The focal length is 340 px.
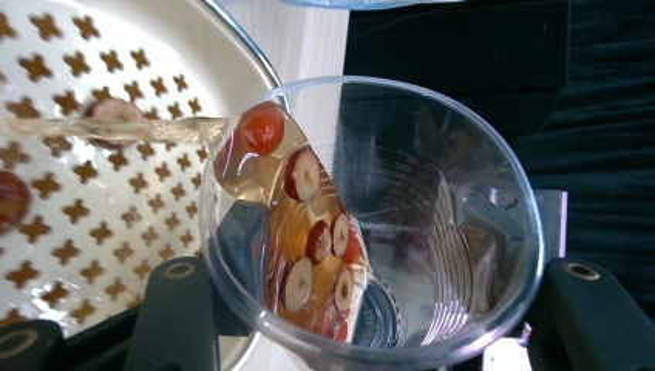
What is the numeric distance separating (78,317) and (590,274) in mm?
141

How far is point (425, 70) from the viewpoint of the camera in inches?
61.29

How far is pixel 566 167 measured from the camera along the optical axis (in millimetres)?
1780

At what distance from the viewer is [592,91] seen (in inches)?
67.84

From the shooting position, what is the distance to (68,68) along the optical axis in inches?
3.93

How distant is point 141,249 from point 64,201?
3.2cm

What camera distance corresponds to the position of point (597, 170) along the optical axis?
5.700 ft

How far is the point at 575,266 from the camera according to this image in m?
0.072

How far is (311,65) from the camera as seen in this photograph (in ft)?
1.505

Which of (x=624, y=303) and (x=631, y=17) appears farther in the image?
(x=631, y=17)

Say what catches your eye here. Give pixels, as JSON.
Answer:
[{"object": "clear cup", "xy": [464, 232]}]

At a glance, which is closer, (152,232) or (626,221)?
(152,232)

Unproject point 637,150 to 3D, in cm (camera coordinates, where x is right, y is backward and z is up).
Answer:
(155.4, -167.1, 17.3)

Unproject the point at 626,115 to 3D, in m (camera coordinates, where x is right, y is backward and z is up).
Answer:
(1.506, -1.677, 0.352)

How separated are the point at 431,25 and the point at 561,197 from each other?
996 millimetres

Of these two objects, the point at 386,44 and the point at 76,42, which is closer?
the point at 76,42

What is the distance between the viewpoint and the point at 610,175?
171.8 centimetres

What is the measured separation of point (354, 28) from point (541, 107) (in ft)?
3.135
